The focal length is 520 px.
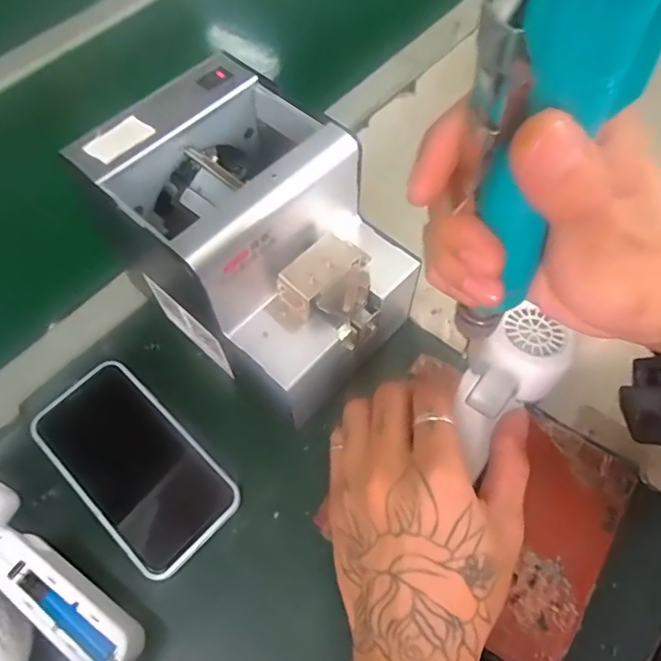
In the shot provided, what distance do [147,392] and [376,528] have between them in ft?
0.679

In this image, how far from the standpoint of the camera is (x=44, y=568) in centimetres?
29.1

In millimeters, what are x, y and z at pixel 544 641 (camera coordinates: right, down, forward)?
(111, 160, 270)

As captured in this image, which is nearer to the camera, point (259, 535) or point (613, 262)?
point (613, 262)

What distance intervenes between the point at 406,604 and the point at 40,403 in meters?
0.285

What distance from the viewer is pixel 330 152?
0.295 metres

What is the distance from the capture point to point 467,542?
23.8 cm

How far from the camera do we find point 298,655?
0.307 metres

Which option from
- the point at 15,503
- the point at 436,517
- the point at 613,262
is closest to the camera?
the point at 613,262

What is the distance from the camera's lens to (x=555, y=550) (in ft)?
0.954

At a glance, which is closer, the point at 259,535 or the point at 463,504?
the point at 463,504

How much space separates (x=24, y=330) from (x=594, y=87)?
64.1cm

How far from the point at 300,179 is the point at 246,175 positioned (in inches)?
4.07

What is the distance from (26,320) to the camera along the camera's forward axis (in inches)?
24.24

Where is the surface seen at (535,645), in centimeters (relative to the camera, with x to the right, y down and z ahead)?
(10.5, 16.2, 27.0)

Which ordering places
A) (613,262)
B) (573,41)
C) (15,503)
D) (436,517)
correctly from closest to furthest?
(573,41), (613,262), (436,517), (15,503)

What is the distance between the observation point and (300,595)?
32.3 cm

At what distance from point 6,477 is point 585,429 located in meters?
0.394

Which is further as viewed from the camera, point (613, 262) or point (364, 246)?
point (364, 246)

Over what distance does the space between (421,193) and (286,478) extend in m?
0.232

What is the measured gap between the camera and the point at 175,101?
31.7 cm

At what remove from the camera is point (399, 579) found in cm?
23.9

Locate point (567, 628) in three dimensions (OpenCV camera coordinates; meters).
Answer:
(0.123, 0.155, 0.272)
